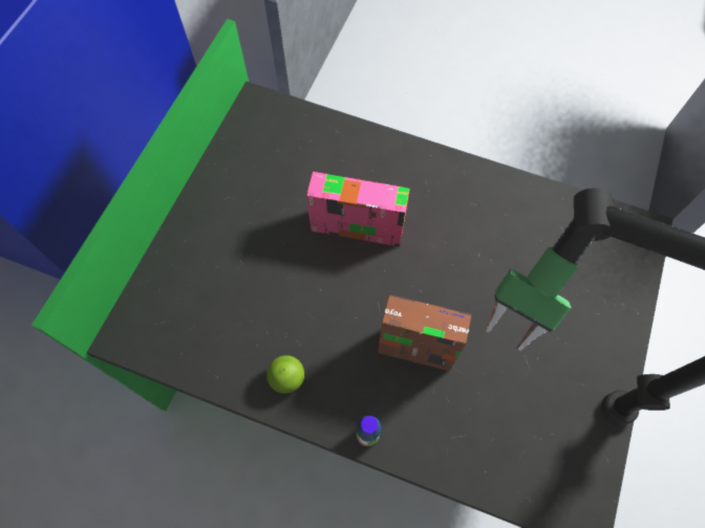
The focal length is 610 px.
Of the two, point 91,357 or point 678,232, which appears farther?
point 91,357

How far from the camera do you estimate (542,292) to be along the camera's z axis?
2.823 feet

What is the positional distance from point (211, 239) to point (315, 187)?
299 mm

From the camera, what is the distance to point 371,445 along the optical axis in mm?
1204

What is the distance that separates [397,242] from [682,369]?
63.6 centimetres

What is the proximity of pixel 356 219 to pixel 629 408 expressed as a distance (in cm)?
66.7

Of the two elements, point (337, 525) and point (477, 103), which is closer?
point (337, 525)

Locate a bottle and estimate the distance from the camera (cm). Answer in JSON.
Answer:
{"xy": [368, 431], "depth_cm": 109.7}

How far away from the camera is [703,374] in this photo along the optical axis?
919 mm

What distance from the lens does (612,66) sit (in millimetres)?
2415

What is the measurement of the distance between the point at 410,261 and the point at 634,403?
543mm

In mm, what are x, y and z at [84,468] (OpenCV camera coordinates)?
(-783, 599, 1793)

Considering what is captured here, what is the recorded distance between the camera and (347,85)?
7.780ft

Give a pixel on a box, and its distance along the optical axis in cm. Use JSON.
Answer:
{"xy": [423, 332], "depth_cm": 110.6}

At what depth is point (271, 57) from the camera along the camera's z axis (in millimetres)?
2428

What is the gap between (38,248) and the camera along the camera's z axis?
1756mm

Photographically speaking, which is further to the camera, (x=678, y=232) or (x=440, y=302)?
(x=440, y=302)

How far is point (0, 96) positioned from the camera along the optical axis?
144.0cm

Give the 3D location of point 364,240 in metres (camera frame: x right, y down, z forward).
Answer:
(0.028, -0.055, 1.405)
